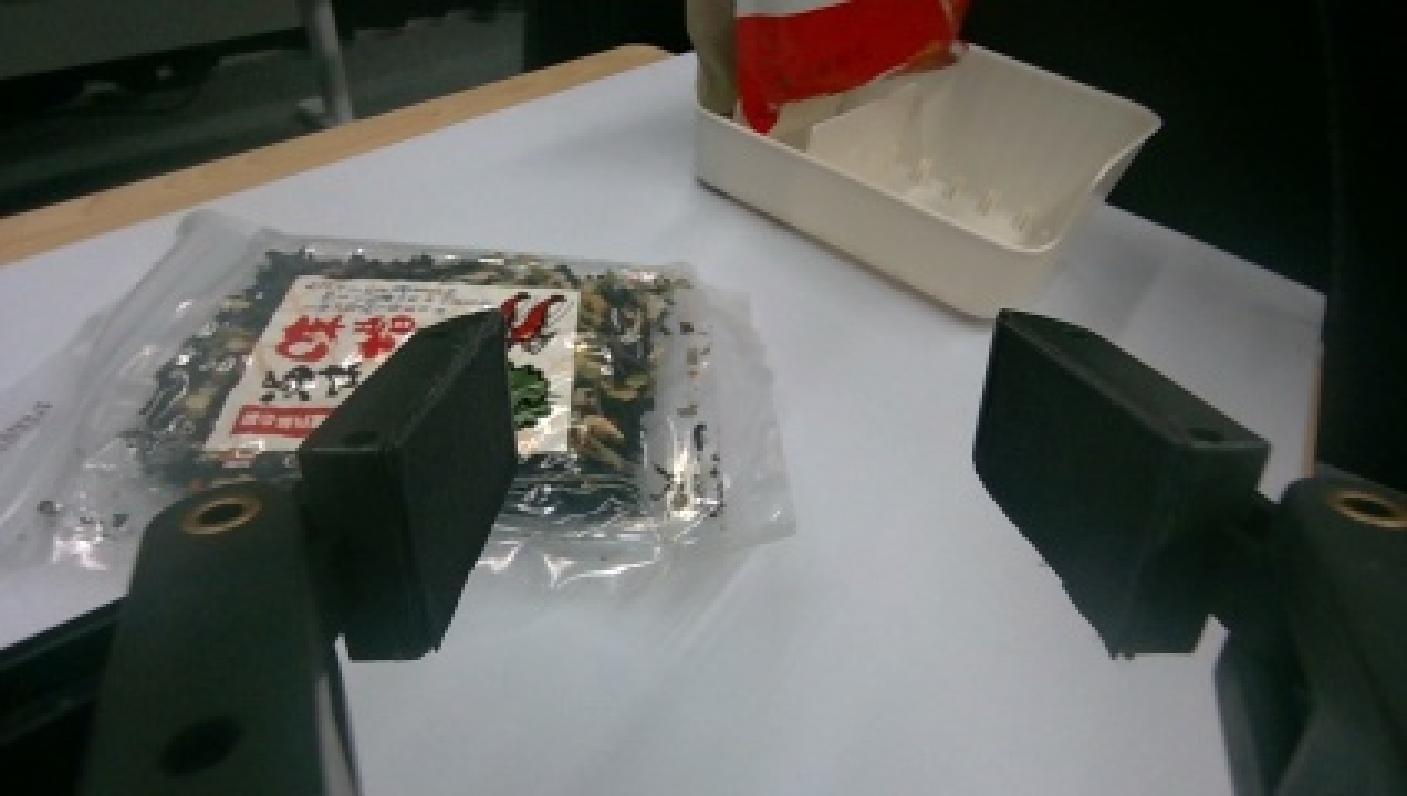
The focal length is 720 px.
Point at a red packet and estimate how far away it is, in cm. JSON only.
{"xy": [817, 44], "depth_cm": 39.6}
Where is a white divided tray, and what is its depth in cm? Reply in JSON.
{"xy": [940, 170], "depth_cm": 48.0}
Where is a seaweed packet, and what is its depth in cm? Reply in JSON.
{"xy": [267, 320], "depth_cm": 28.4}
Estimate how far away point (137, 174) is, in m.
1.512
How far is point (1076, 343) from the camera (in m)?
0.095
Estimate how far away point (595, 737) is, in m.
0.206
